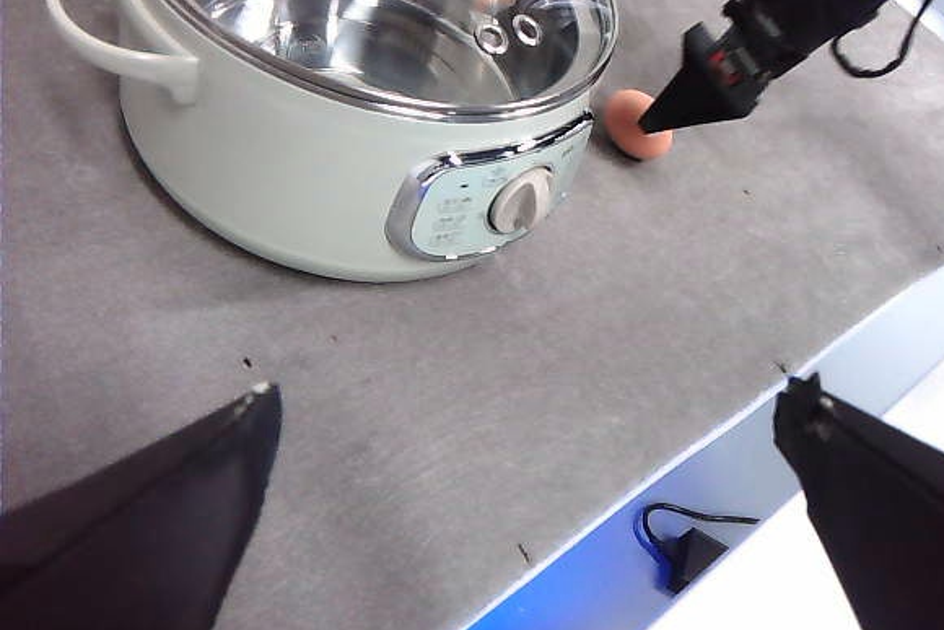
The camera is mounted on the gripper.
How do I get the pot at (428, 121) to the location of the knob at (523, 202)? Answer in camera directions: left/right, up/down, forward/back.
3.7 cm right; 2.9 cm down; 5.6 cm forward.

Is the 7 cm opening of the gripper wide enough for the knob?
Yes.

